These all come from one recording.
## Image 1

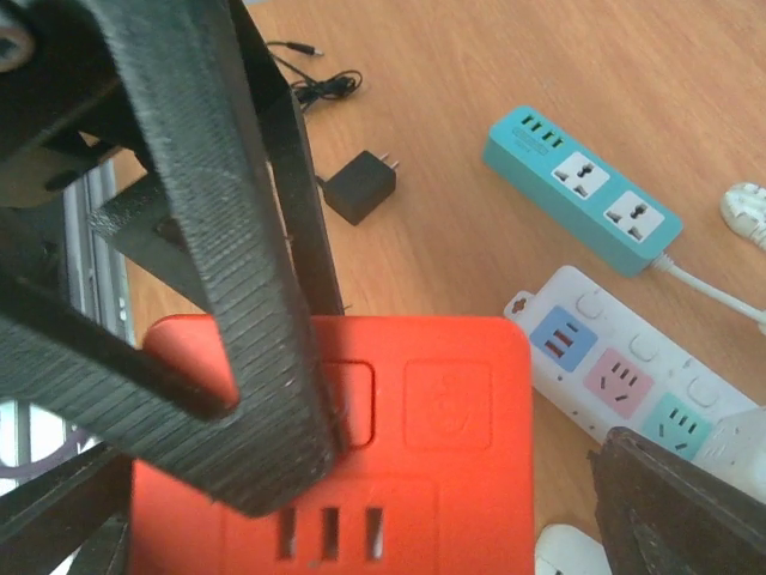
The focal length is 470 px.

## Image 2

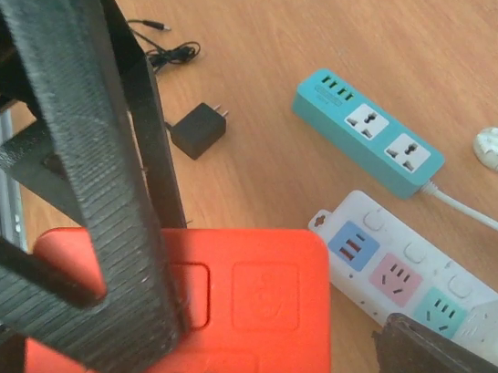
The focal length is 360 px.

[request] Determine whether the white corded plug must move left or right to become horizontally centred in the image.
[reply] Left
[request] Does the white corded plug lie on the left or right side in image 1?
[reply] Right
